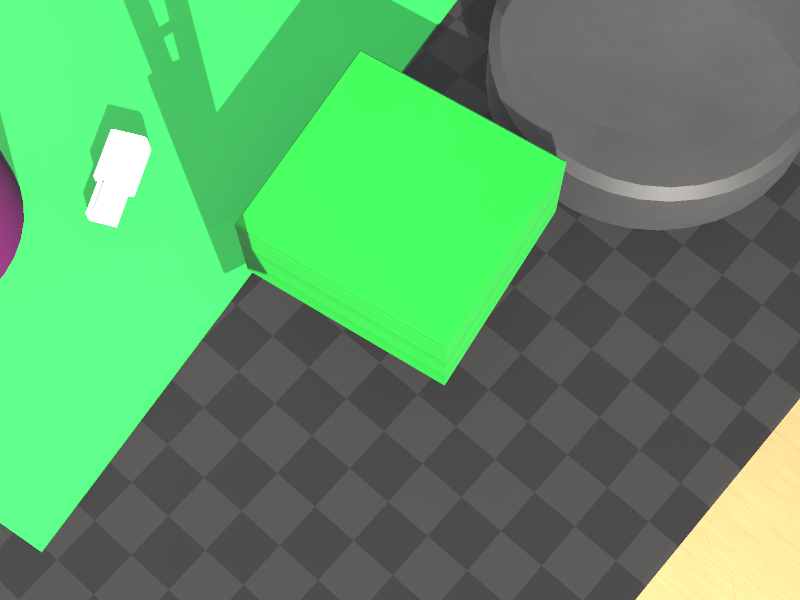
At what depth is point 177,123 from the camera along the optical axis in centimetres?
58.6

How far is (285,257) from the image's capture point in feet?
1.71

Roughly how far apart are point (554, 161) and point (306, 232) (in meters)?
0.09

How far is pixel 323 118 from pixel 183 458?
13.7cm

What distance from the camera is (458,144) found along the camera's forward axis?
530 mm

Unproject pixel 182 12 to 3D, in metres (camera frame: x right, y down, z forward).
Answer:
(-0.091, -0.120, 0.604)

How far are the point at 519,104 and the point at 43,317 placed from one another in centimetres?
20.0

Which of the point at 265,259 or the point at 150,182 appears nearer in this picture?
the point at 265,259

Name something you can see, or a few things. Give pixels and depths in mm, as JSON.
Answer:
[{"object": "plug", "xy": [117, 175], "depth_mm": 564}]

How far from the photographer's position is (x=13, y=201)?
1.827 feet

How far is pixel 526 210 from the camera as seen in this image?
1.706 ft

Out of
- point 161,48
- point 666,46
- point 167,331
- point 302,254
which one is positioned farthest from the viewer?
point 161,48

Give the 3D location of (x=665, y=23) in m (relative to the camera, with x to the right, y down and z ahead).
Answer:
(0.083, -0.086, 0.449)

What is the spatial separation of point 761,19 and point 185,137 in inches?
9.74

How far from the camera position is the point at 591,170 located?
540mm

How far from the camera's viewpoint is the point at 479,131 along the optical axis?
1.744 ft

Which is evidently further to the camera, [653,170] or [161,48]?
[161,48]

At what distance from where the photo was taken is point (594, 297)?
0.56 meters
